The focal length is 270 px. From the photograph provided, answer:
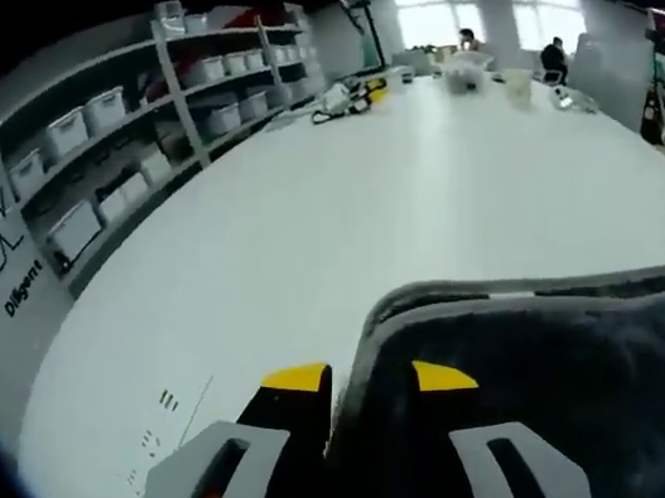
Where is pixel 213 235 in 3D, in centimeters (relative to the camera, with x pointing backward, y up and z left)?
(-34.5, 1.9, 16.5)

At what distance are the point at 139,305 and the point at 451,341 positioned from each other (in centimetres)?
35.4

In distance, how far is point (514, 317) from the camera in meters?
0.102

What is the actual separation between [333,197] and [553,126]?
39.7 cm

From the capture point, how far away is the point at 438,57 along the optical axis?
253.8 centimetres

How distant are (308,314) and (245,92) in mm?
3813

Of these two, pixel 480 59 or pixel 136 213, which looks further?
pixel 136 213

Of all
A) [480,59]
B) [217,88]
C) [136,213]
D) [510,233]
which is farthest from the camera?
[217,88]

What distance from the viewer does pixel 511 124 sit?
346mm

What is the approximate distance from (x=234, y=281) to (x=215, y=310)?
0.035 m

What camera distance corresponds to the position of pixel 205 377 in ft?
0.542

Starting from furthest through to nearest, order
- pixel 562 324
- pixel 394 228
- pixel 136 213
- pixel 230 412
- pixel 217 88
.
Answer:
pixel 217 88 > pixel 136 213 > pixel 394 228 > pixel 230 412 > pixel 562 324

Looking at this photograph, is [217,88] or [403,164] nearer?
[403,164]

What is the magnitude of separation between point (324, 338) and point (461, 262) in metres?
0.105

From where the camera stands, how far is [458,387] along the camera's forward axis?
0.249 feet

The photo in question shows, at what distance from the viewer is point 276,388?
89 millimetres

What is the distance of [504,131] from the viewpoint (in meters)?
0.327

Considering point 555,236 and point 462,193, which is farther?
point 462,193

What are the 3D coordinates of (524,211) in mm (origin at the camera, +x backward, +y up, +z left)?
(-184, 32, -162)

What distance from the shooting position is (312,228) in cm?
26.8

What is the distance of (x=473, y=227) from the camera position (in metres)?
0.192

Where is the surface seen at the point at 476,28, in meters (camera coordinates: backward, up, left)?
(-3.036, 4.004, -2.410)

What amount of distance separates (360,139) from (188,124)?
192.0 centimetres
